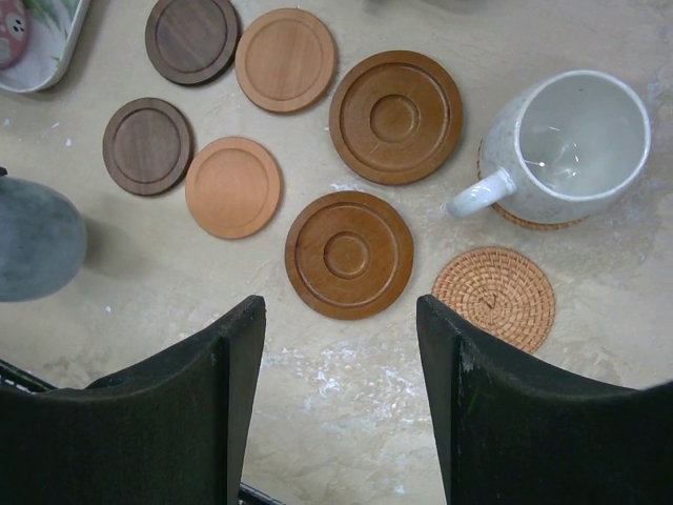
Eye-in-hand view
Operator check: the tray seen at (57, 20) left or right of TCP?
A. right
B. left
B
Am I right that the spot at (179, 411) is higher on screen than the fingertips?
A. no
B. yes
A
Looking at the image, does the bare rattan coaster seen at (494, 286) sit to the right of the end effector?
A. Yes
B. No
A
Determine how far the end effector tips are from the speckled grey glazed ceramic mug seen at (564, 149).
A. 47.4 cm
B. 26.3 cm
B
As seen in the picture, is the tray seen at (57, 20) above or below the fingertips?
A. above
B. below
A
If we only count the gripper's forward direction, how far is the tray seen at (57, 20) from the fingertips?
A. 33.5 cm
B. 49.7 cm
A
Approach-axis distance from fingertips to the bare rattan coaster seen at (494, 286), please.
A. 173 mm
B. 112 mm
B
